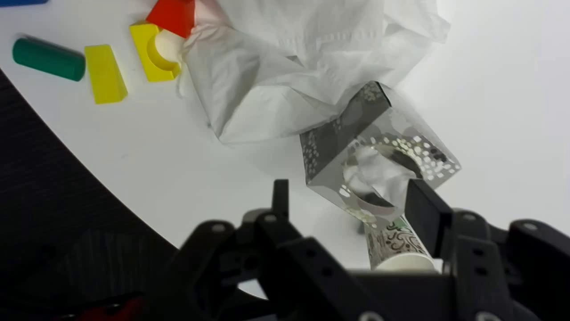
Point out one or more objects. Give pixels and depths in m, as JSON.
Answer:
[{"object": "napkin", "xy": [267, 102], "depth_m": 0.382}]

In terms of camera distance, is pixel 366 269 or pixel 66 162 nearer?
pixel 366 269

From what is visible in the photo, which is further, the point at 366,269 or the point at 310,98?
the point at 366,269

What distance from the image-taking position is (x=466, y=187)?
1.675 ft

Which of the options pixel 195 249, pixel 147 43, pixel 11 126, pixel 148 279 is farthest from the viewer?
pixel 148 279

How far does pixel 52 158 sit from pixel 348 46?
4.803ft

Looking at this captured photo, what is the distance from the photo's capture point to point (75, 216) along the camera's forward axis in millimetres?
1543

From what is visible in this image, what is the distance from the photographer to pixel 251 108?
1.284ft

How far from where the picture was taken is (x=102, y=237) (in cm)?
163.0

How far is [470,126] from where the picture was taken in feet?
1.478

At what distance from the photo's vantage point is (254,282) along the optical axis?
24.35 inches

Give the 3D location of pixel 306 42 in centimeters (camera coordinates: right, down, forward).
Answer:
(1.9, -12.1, 33.0)

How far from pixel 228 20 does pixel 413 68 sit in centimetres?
22.4

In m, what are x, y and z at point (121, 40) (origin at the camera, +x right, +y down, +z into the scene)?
(-0.186, -0.136, 0.368)

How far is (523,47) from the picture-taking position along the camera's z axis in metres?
0.391

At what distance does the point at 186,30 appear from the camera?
33.6 centimetres

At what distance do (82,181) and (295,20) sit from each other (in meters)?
1.446

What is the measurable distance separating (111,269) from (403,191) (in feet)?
6.189
